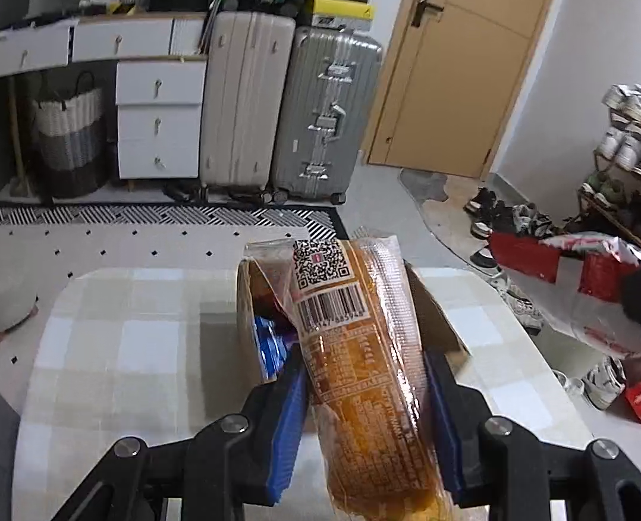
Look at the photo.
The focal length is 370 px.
Prompt: The spot at pixel (407, 428) and the spot at pixel (160, 396): which of them is farther from the lens?
Response: spot at pixel (160, 396)

Prompt: The spot at pixel (71, 318) and the spot at pixel (321, 96): which of them is farther from the lens?
Response: spot at pixel (321, 96)

Prompt: The spot at pixel (582, 285) and the spot at pixel (561, 66): which of them is farther from the lens?
Response: spot at pixel (561, 66)

Prompt: Work out how far the spot at pixel (62, 308) is from the camera's viewpoint. Answer in centimetres. Digits only.
Response: 46.6

Prompt: Now find how far the spot at pixel (160, 396) is from the spot at pixel (71, 318). Answer in centimetres. Digits only.
Response: 20.7

